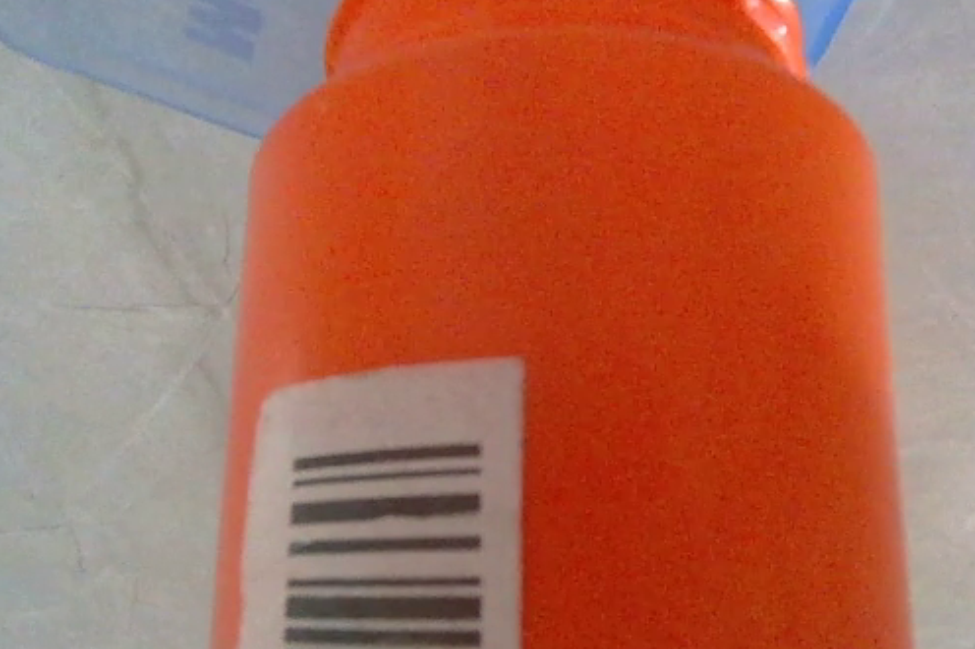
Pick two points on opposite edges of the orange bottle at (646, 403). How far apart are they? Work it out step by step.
Actual size ≈ 5.1 cm
Edges: (234, 403), (891, 403)
Size in the image = 891 − 234 = 657 px
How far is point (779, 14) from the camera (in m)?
0.063
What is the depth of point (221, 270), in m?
0.120
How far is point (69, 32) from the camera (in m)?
0.110
